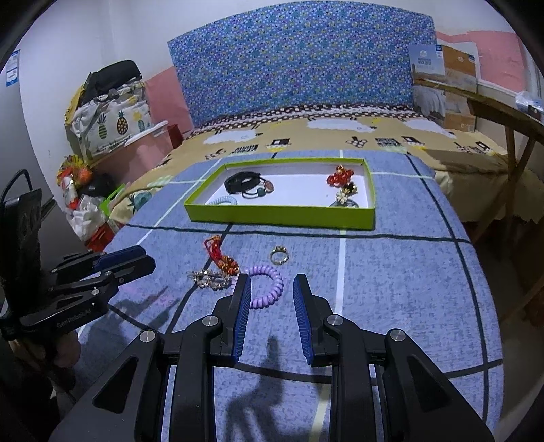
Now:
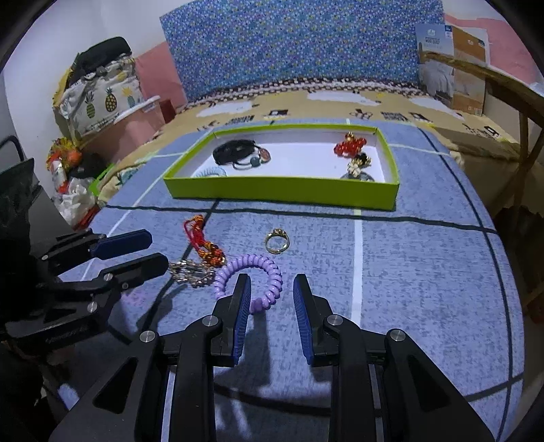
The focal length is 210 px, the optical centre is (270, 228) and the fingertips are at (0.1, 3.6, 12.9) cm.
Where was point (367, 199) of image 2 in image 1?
[350, 221]
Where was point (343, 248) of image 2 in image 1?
[330, 260]
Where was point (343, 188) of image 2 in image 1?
[332, 214]
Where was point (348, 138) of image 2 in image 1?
[338, 170]
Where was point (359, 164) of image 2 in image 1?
[346, 193]
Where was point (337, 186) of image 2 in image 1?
[327, 212]
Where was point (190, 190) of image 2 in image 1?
[207, 215]
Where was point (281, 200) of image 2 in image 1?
[282, 223]
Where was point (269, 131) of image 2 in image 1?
[272, 164]
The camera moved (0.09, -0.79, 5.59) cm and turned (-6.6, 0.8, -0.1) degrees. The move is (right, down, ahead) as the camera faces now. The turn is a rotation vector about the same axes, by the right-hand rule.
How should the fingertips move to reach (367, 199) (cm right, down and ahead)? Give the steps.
Same point in image 1: (350, 221)
Lens distortion: too large to triangulate
Estimated depth ≈ 18.3 cm
Right of the camera ≈ 9.2 cm
Down from the camera ≈ -2.8 cm
From the fingertips = (right, down, depth) - fingertips = (9.2, -2.8, 18.3) - (0.1, 3.6, 12.9) = (9.1, -6.4, 5.4) cm
Between the fingers? no
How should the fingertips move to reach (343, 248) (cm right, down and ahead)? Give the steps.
Same point in image 1: (330, 260)
Lens distortion: small
Corrected for the turn = (330, 260) rotated by (6.6, -0.8, 0.1) degrees = (326, 236)
Parallax in x = 326 - 343 = -17 px
Pixels from centre = 326 - 270 = 56 px
Depth = (focal length · move right - pixels from centre · move ahead) / parallax = (210 · 0.09 - 56 · 5.59) / (-17) = (18.9 - 313.04) / (-17) = -294.14 / (-17) = 17.3 cm
Right of the camera ≈ 6.3 cm
Down from the camera ≈ 1.8 cm
From the fingertips = (right, down, depth) - fingertips = (6.3, 1.8, 17.3) - (0.1, 3.6, 12.9) = (6.2, -1.8, 4.4) cm
Between the fingers? no
